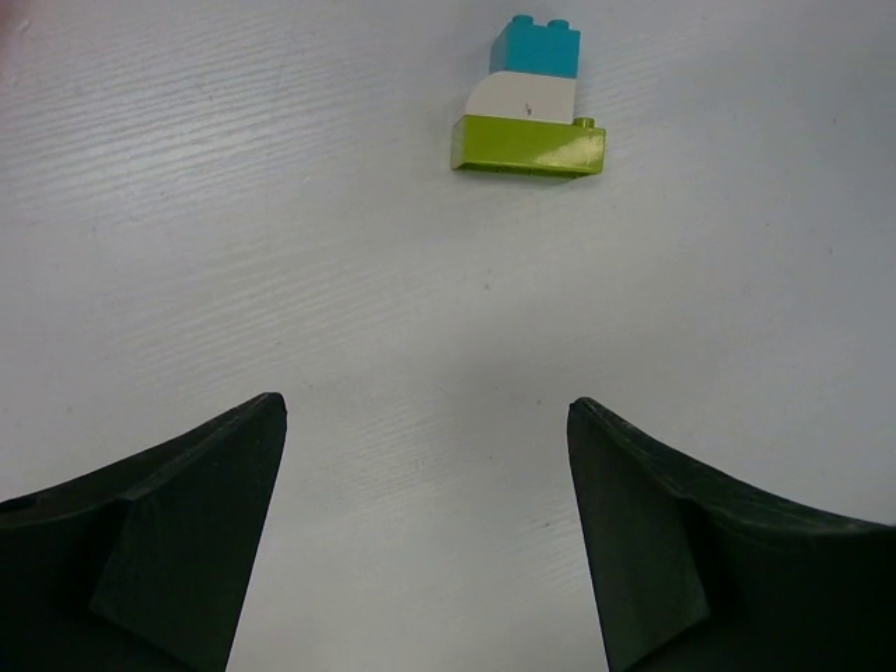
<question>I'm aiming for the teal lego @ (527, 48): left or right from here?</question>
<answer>right</answer>
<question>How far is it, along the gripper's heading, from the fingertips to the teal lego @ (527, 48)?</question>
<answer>15.7 cm</answer>
